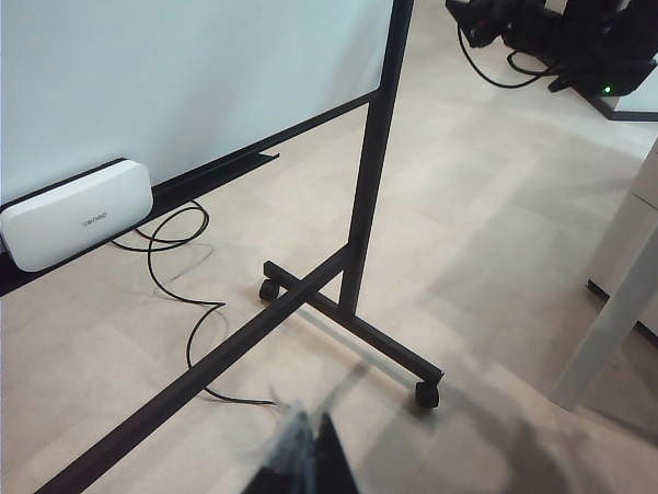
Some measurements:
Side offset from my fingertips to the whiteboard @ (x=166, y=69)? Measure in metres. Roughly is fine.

Left by 0.17 metres.

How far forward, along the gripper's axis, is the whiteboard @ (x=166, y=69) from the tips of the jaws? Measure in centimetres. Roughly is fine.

41 centimetres.

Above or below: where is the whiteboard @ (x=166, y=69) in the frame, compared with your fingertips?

Above.

